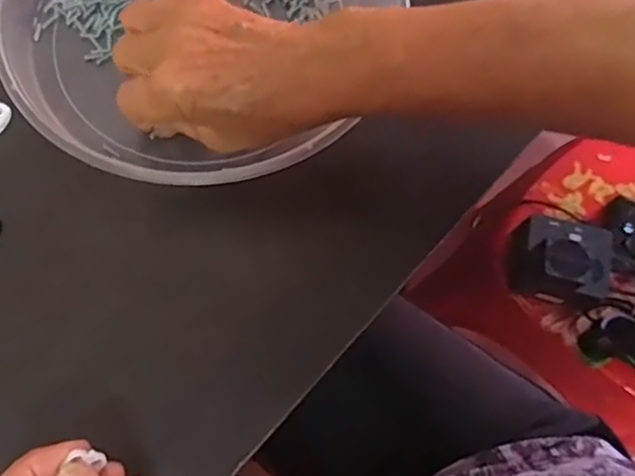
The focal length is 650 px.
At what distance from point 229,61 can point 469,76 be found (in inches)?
4.12

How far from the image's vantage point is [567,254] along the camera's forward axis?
0.656m

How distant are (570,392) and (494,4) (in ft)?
1.811

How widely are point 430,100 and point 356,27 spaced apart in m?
0.046

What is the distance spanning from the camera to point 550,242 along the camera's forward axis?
663 millimetres

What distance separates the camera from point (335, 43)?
11.56 inches

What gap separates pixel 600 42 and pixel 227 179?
0.577 feet

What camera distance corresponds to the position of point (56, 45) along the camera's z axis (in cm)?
37.9

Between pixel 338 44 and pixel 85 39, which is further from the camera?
pixel 85 39

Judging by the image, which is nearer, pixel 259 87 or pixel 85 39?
pixel 259 87

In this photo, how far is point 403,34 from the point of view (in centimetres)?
28.9

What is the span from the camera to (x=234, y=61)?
0.291 m

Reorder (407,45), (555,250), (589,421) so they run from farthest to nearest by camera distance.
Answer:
(555,250) > (589,421) > (407,45)

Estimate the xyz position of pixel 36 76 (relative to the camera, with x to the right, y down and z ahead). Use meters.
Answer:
(-0.170, -0.099, 0.368)

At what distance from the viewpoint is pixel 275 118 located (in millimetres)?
303

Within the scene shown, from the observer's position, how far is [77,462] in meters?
0.255

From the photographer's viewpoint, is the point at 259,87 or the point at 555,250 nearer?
the point at 259,87

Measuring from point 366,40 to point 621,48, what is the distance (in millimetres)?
98

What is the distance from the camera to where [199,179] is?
337mm

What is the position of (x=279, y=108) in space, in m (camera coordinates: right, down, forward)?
(-0.018, -0.061, 0.300)

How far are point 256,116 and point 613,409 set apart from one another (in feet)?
1.875

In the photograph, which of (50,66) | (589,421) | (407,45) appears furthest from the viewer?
(589,421)

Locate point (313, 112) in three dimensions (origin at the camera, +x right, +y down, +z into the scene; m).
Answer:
(-0.003, -0.059, 0.303)
